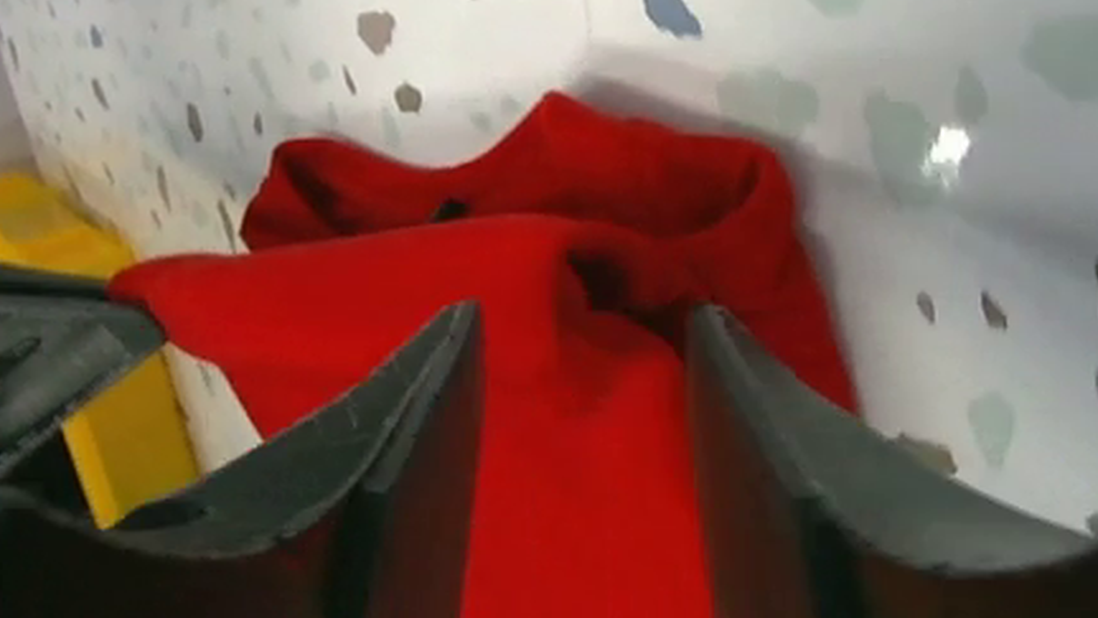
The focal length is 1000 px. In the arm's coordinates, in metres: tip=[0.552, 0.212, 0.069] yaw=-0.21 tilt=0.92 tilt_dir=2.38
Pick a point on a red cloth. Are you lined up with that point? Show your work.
Red cloth: pixel (585, 481)
Where the gripper would land if lowered vertically: (753, 238)
Error right in the picture: about -0.040 m
Error up in the picture: about -0.078 m
Picture right, in the arm's axes = (cos(yaw), sin(yaw)) = (cos(-0.21), sin(-0.21)) = (0.978, -0.208)
Picture up, in the arm's axes = (-sin(yaw), cos(yaw)) = (0.208, 0.978)
Move = error right * picture right + error up * picture up = -0.040 * (0.978, -0.208) + (-0.078) * (0.208, 0.978) = (-0.055, -0.068) m
Target = tip + move = (0.552, 0.212) + (-0.055, -0.068) = (0.497, 0.144) m
Distance to move = sqrt((-0.055)^2 + (-0.068)^2) = 0.087 m
Lined up (within 0.02 m)? 0.087 >= 0.02, so no
